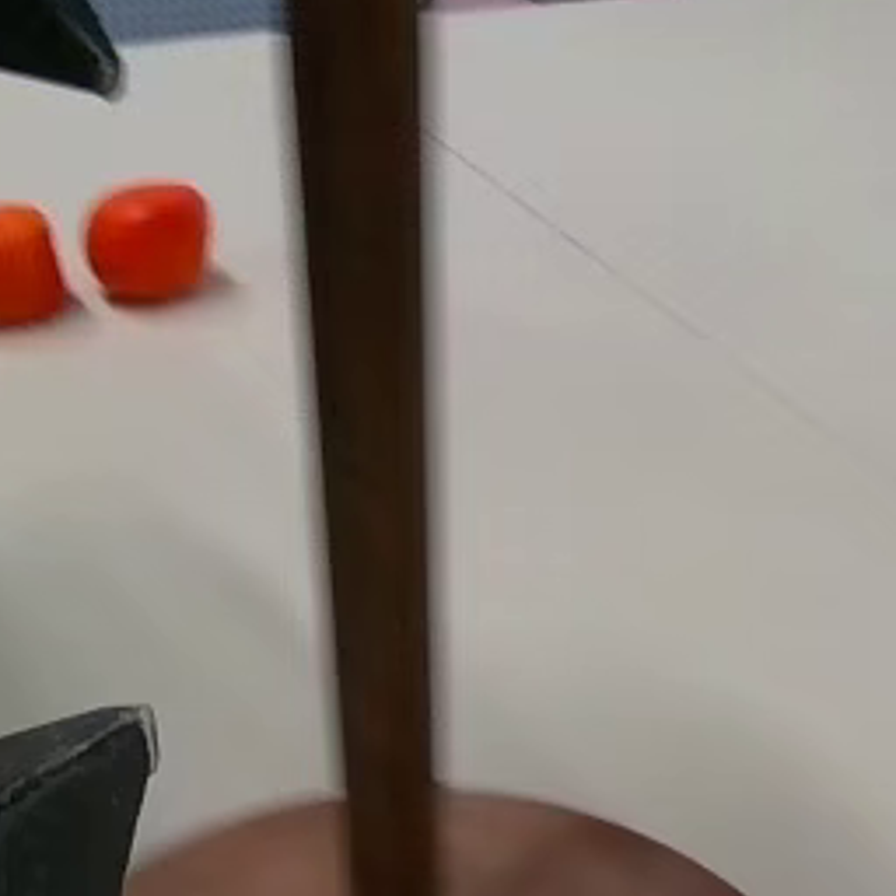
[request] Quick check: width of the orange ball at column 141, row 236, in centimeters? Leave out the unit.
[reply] 3.8
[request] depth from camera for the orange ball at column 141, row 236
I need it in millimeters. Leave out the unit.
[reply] 435
